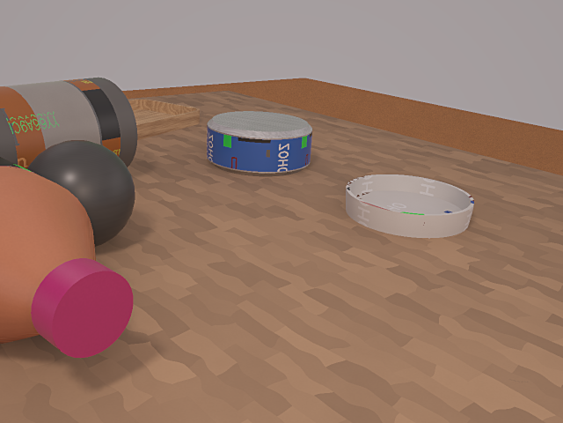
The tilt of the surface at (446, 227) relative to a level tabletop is 85 degrees.
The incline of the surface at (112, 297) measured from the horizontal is 90 degrees.
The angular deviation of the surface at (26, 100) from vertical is 58 degrees.
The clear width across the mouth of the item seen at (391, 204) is 8 cm.
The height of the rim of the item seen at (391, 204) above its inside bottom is 1 cm.
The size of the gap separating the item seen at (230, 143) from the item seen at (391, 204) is 6 cm.
